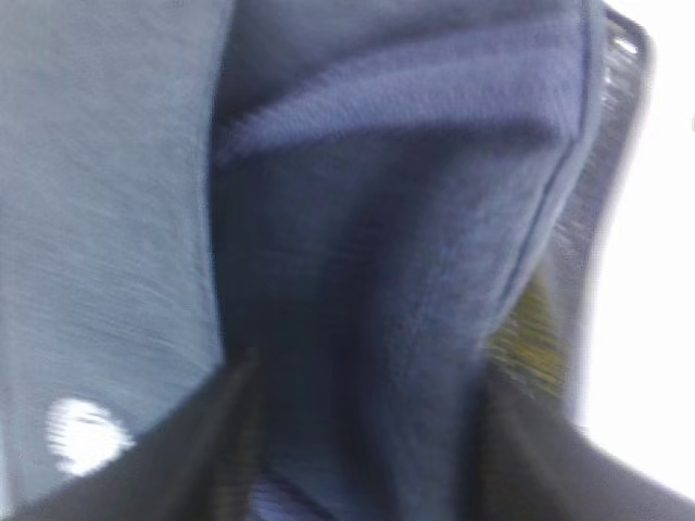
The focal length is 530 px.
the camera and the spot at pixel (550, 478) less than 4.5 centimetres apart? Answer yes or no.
no
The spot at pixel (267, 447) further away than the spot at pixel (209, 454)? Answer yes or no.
yes
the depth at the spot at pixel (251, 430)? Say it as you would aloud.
eleven centimetres
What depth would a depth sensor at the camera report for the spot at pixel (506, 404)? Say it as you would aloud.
nine centimetres
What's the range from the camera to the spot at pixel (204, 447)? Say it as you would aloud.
eight centimetres
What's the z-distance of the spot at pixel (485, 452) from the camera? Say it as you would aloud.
ten centimetres
